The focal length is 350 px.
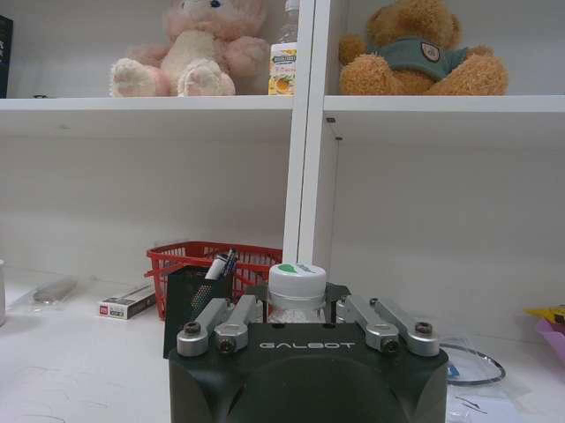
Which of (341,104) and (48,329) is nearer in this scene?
(341,104)

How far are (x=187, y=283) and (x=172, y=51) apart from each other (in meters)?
0.401

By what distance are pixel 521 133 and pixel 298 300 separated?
445 millimetres

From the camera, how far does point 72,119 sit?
57.2 centimetres

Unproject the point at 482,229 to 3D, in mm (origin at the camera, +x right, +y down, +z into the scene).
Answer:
(350, 26, 588)

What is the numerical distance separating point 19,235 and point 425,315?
0.938 metres

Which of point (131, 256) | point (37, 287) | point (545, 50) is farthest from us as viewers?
point (131, 256)

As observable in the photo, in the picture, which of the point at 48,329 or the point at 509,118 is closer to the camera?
the point at 509,118

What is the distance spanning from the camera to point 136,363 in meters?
0.423

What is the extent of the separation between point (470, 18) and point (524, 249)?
0.404 m

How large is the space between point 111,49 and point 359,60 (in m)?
0.608

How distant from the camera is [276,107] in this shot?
16.97 inches

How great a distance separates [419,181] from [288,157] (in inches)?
9.66

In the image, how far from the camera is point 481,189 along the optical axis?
1.925 feet

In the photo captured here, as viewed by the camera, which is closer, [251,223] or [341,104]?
[341,104]

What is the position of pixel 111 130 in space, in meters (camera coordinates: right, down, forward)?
(-0.324, -0.163, 0.667)

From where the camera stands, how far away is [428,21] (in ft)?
1.646

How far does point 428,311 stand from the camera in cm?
61.4

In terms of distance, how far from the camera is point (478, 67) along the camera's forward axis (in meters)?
0.408

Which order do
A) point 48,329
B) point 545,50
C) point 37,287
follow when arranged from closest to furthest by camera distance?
1. point 48,329
2. point 545,50
3. point 37,287

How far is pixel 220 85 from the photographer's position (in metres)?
0.484

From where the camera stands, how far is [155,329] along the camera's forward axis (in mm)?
531

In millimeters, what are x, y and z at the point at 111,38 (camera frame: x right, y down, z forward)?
(-370, -392, 759)
